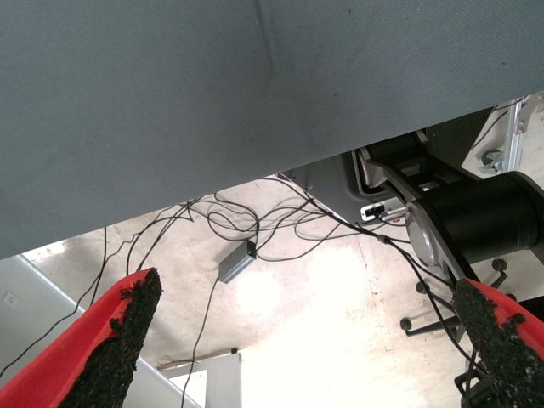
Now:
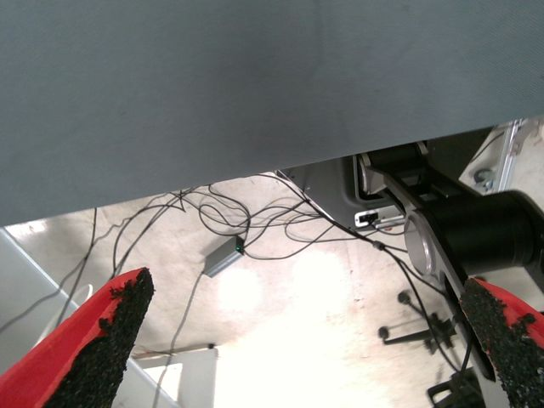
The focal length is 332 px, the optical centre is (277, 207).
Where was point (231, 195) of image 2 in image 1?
[238, 201]
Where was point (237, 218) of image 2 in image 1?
[246, 222]
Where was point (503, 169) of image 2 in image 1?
[511, 148]
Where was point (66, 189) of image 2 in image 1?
[50, 219]
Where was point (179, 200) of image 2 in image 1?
[187, 210]
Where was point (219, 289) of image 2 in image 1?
[236, 294]
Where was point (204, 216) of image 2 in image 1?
[213, 223]
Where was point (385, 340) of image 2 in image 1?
[408, 331]
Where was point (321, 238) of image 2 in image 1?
[332, 235]
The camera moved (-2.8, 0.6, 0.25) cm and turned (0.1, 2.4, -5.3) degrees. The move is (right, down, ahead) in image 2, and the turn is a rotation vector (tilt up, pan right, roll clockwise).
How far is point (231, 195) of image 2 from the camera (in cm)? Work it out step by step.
Same point in image 1: (238, 201)
Lens distortion: small
Without the rotation = (238, 201) rotated by (-0.1, -2.4, 5.3) degrees = (225, 197)
Parallax in x = 225 - 231 = -6 px, too small to triangulate
Depth ≈ 130.3 cm
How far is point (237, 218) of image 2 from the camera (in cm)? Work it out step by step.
Same point in image 1: (246, 222)
Lens distortion: small
Without the rotation = (246, 222) rotated by (-0.1, -2.4, 5.3) degrees = (231, 219)
Parallax in x = 231 - 237 = -6 px, too small to triangulate
Depth ≈ 136.9 cm
